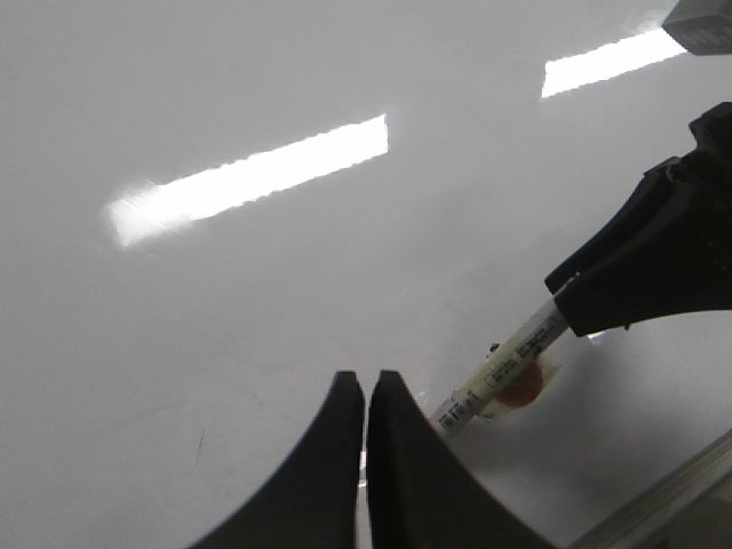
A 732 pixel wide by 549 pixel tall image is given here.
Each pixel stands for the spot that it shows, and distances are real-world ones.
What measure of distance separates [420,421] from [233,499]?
0.685 ft

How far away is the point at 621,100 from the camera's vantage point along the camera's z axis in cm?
44.4

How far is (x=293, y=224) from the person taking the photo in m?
0.330

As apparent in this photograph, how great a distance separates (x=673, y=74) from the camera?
0.472 metres

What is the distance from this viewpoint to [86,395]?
268 millimetres

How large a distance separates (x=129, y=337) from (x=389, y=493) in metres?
0.239

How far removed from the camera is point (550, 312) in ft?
0.855

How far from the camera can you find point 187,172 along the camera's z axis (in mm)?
324

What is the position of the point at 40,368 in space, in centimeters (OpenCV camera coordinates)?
(-15.3, 5.5, 26.7)

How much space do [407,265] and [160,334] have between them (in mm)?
144

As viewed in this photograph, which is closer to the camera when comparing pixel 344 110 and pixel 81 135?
pixel 81 135

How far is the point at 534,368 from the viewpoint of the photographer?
0.899 feet

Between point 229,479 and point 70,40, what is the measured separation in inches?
10.25

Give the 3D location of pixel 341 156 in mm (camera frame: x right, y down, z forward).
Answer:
(-16, -60, 356)

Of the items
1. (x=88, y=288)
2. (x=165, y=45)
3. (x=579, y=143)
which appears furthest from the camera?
(x=579, y=143)

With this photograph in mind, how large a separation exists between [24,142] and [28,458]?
0.162 meters

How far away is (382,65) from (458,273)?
15.6 centimetres

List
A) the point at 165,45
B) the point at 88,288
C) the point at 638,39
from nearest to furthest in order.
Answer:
the point at 88,288 → the point at 165,45 → the point at 638,39

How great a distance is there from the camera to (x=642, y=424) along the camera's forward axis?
340 millimetres

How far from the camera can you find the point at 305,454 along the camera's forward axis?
8.0 cm

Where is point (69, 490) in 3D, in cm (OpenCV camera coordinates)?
(-13.1, 10.5, 25.1)

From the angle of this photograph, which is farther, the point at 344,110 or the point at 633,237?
the point at 344,110

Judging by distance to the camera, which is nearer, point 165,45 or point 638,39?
point 165,45
